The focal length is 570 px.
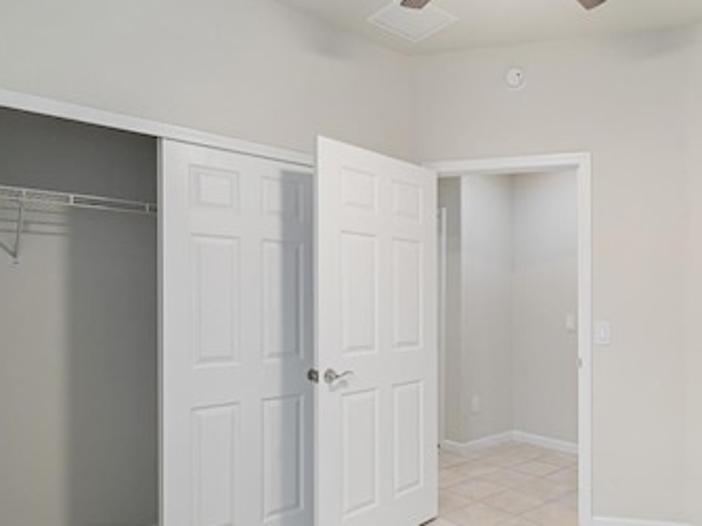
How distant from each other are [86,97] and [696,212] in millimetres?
2826

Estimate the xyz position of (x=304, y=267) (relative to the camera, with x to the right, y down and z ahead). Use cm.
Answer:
(-20, 3, 307)

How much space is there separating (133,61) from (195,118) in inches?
12.0

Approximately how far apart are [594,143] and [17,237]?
2903 millimetres

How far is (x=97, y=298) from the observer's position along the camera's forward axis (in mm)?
3270

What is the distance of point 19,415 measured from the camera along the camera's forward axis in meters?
3.04

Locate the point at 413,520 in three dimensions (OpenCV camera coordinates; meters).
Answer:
(0.36, 1.44, 3.04)

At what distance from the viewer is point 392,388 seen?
9.93 feet

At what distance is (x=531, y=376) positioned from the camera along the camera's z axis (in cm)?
484

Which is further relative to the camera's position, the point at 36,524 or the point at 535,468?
the point at 535,468

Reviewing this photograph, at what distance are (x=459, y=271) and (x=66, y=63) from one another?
121 inches

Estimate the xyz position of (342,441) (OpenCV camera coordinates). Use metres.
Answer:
(-0.02, 0.88, 2.78)

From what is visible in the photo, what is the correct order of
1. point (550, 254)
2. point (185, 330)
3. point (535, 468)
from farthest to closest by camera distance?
point (550, 254) → point (535, 468) → point (185, 330)

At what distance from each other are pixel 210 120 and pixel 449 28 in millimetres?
1337

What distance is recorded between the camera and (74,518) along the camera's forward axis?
311 centimetres

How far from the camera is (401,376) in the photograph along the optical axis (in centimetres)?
307

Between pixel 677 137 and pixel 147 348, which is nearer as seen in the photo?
pixel 677 137

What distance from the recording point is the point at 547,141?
316 cm

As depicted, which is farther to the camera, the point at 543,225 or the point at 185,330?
the point at 543,225

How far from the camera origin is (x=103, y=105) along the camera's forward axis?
8.67 feet

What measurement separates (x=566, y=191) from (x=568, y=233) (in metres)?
0.36

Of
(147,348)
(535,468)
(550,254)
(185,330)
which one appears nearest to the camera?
(185,330)

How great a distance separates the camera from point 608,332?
2917 millimetres
